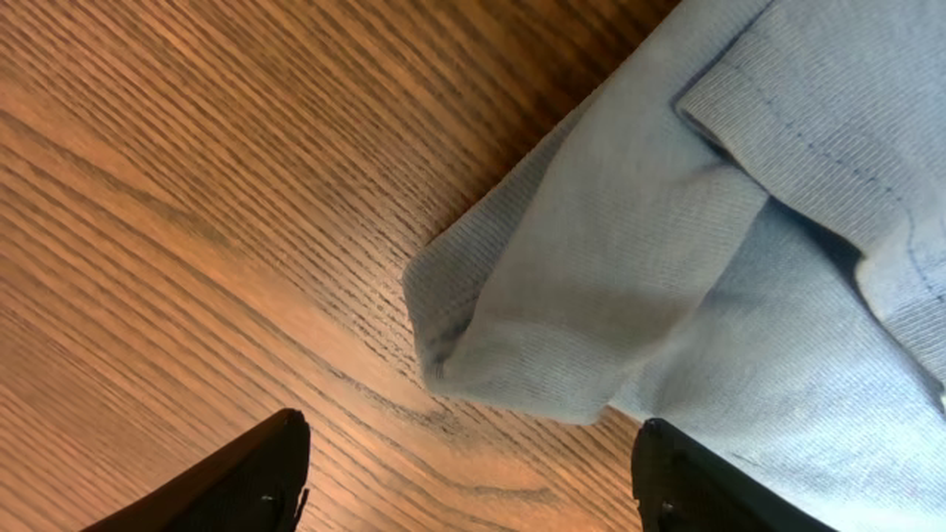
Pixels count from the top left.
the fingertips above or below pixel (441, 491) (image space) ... above
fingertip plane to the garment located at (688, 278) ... 0.5 in
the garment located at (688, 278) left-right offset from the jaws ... 1.7 in right
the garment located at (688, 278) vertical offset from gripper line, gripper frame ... 1.1 in up
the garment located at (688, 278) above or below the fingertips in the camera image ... above
